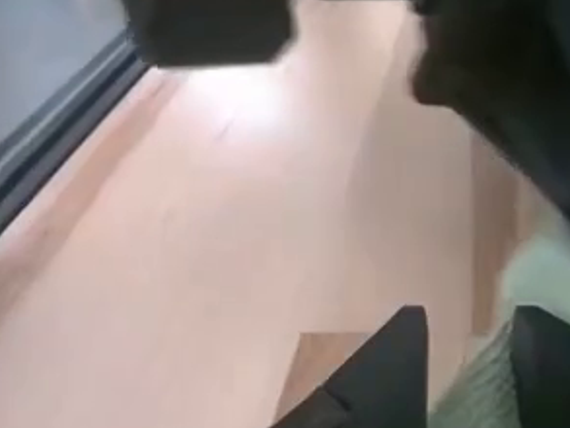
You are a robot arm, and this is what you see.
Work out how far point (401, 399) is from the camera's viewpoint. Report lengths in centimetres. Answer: Roughly 7.1 cm
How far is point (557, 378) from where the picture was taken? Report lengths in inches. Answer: Roughly 3.0 in
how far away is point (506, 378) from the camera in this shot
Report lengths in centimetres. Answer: Roughly 9.4 cm
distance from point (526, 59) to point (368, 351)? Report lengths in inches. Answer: Roughly 2.7 in
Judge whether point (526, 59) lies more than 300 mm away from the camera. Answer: No
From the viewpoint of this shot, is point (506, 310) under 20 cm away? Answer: Yes
